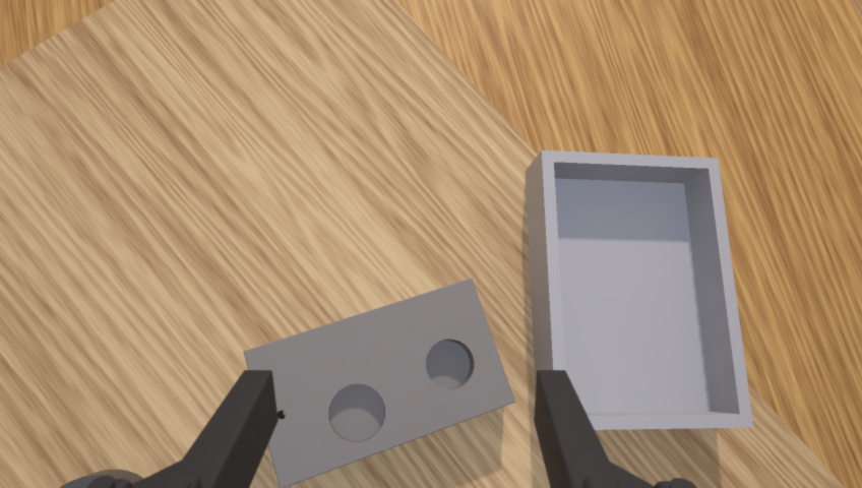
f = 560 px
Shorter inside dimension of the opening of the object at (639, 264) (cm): 9.6 centimeters
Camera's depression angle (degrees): 75°
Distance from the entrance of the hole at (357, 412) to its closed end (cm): 0.8 centimeters
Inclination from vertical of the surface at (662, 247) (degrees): 90°
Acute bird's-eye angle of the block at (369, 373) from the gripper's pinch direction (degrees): 19°
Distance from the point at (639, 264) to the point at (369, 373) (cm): 17.7 centimeters
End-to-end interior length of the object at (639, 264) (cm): 14.1 centimeters
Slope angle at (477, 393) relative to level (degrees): 0°
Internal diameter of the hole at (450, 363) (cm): 2.6 centimeters
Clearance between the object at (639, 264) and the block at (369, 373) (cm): 1.8 centimeters
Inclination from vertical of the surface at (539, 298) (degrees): 0°
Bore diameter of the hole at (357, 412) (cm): 2.9 centimeters
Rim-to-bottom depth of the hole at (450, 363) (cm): 1.3 centimeters
